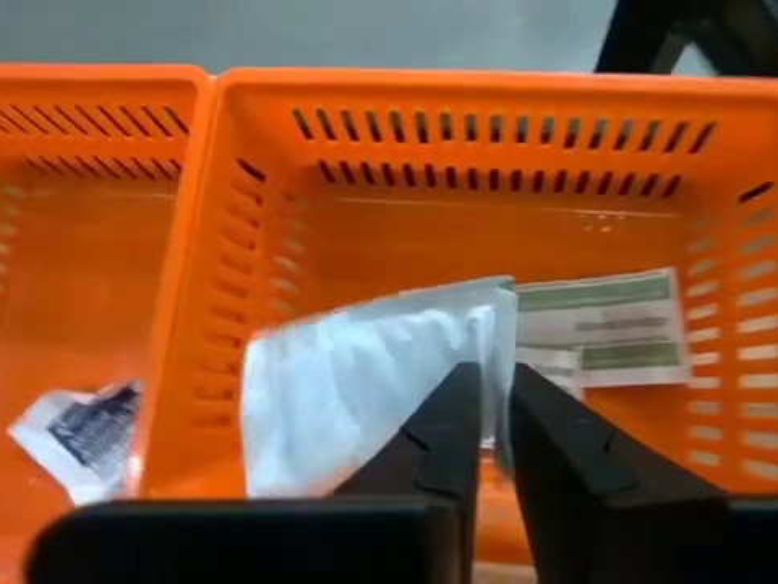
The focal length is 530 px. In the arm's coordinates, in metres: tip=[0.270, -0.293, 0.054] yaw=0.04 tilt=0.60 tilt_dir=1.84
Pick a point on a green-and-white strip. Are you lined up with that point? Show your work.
Green-and-white strip: at (600, 331)
Spot straight below the gripper: (512, 392)
Offset right in the picture ≈ 0.028 m
Offset up in the picture ≈ 0.018 m
Picture right, in the arm's axes = (cos(yaw), sin(yaw)) = (cos(0.04), sin(0.04)) = (0.999, 0.040)
Picture up, in the arm's axes = (-sin(yaw), cos(yaw)) = (-0.040, 0.999)
Move = offset right × picture right + offset up × picture up = 0.028 × (0.999, 0.040) + 0.018 × (-0.040, 0.999) = (0.027, 0.019) m
Target = tip + move = (0.270, -0.293) + (0.027, 0.019) = (0.297, -0.274) m
Length of the move = √(0.027² + 0.019²) = 0.033 m
Lined up (within 0.02 m)? 0.033 ≥ 0.02, so no
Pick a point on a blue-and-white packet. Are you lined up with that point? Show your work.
Blue-and-white packet: at (83, 429)
Spot straight below the gripper: (512, 392)
Offset right in the picture ≈ -0.143 m
Offset up in the picture ≈ -0.013 m
Picture right, in the arm's axes = (cos(yaw), sin(yaw)) = (cos(0.04), sin(0.04)) = (0.999, 0.040)
Picture up, in the arm's axes = (-sin(yaw), cos(yaw)) = (-0.040, 0.999)
Move = offset right × picture right + offset up × picture up = -0.143 × (0.999, 0.040) + (-0.013) × (-0.040, 0.999) = (-0.142, -0.019) m
Target = tip + move = (0.270, -0.293) + (-0.142, -0.019) = (0.128, -0.312) m
Length of the move = √((-0.142)² + (-0.019)²) = 0.143 m
Lined up (within 0.02 m)? 0.143 ≥ 0.02, so no
